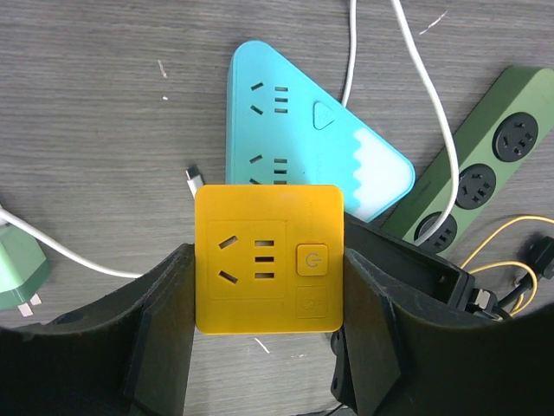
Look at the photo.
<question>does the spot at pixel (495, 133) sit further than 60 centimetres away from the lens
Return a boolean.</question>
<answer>False</answer>
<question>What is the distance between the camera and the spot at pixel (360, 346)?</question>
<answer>Around 10.8 centimetres</answer>
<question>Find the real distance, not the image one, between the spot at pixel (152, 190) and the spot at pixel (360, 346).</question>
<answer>Around 18.4 centimetres</answer>
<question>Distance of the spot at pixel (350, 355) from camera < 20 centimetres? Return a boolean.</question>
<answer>True</answer>
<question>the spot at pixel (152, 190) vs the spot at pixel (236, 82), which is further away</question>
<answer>The spot at pixel (152, 190)</answer>
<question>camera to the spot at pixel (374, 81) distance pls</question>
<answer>Around 24.1 centimetres</answer>
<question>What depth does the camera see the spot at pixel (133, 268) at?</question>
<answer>Around 25.9 centimetres</answer>
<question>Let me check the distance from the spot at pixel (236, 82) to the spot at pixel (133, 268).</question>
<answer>Around 16.0 centimetres</answer>
